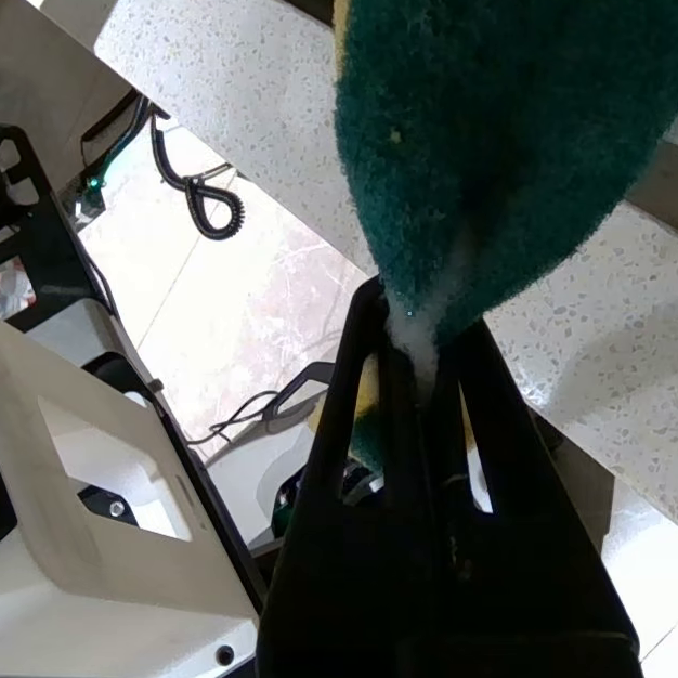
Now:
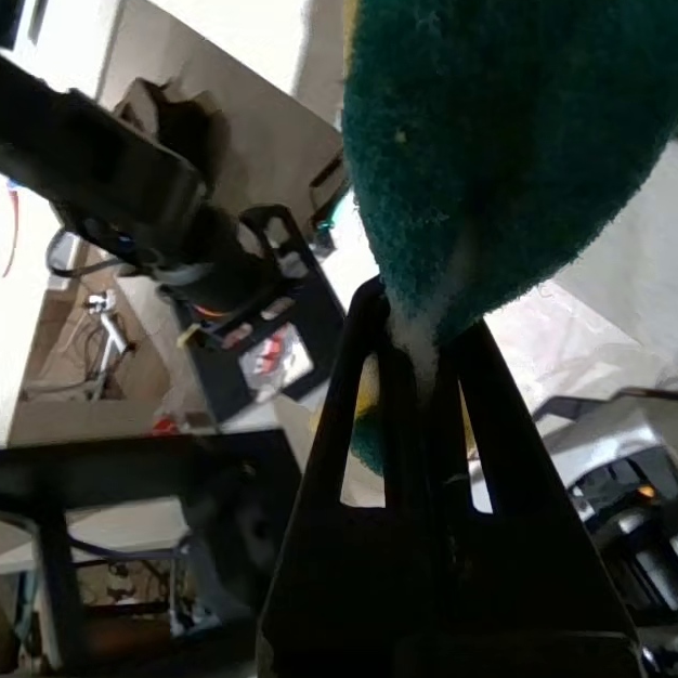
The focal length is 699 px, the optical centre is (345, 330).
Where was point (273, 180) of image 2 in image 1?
[39, 130]
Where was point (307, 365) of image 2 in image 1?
[31, 297]
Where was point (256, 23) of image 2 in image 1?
out of view
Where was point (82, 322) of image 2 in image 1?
out of view
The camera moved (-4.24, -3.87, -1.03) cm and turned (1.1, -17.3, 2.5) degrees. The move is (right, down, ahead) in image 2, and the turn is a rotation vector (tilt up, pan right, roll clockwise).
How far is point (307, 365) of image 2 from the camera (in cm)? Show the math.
Same point in image 1: (31, 297)
Lens distortion: small
Without the rotation = (31, 297) rotated by (-1.1, 17.3, -2.5) degrees = (260, 321)
Shift in x = 260 − 307 = -47 px
Pixels from centre = 260 − 345 = -85 px
Depth = (focal length × move right − pixels from centre × move ahead) ÷ shift = (699 × (-4.24) − (-85) × (-1.03)) ÷ (-47) = (-2963.76 − 87.55) ÷ (-47) = -3051.31 ÷ (-47) = 64.9 cm
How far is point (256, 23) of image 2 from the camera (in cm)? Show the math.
Same point in image 1: out of view, so can't triangulate
Depth by eye ≈ 68.4 cm
